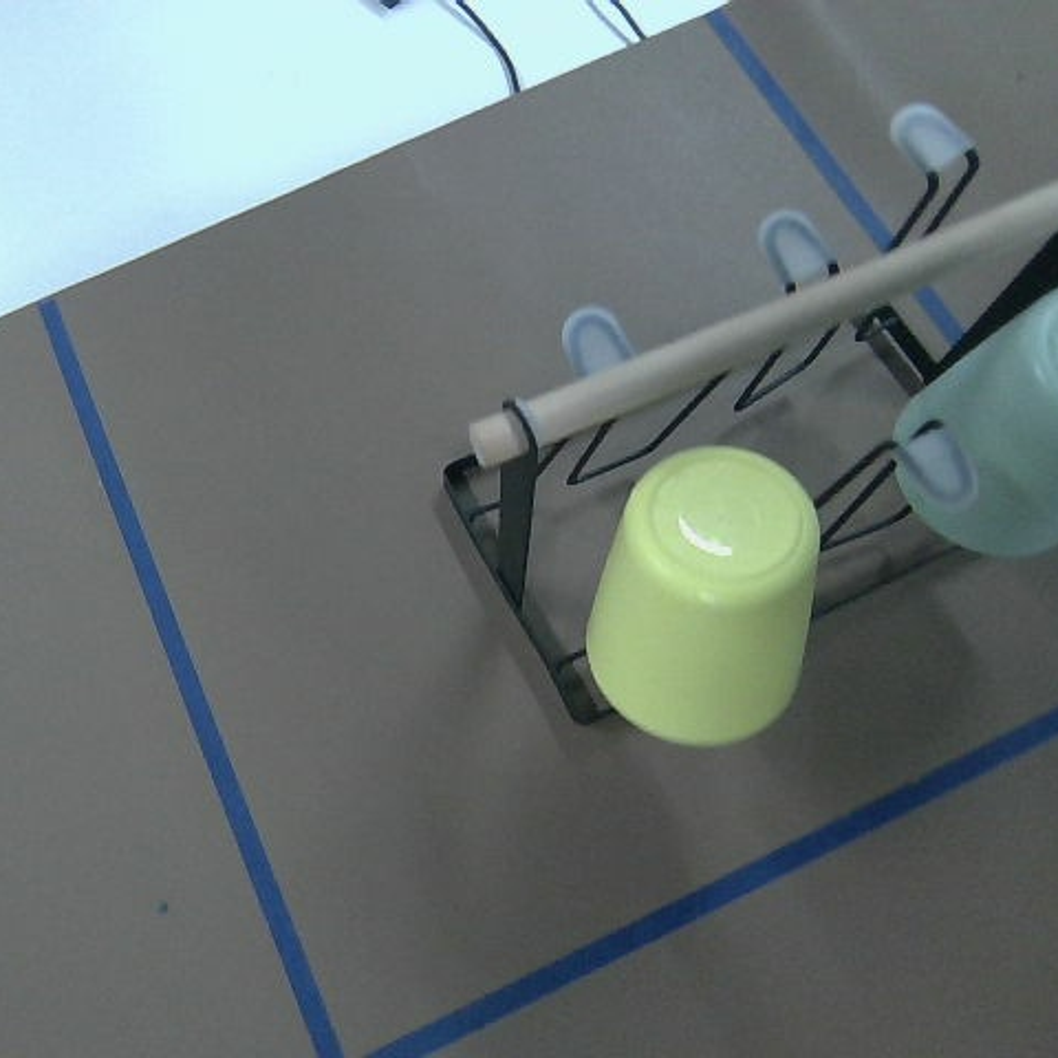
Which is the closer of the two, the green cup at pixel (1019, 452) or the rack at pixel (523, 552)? the green cup
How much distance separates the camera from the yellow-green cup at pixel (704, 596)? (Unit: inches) roughly 12.0 inches
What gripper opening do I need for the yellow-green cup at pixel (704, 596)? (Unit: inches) roughly 2.6 inches
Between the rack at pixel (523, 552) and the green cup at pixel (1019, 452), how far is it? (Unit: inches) roughly 6.9 inches
